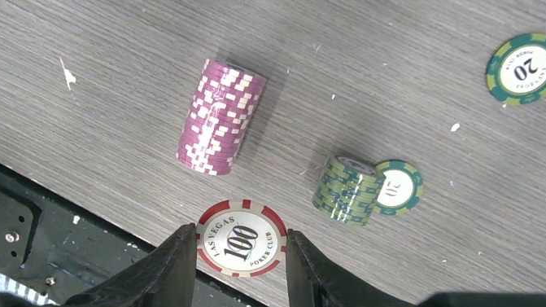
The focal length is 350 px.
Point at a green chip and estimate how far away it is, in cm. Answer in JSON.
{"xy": [526, 64], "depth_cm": 20.6}
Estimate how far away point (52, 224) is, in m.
0.31
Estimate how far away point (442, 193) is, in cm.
24.2
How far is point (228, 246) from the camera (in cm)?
15.1
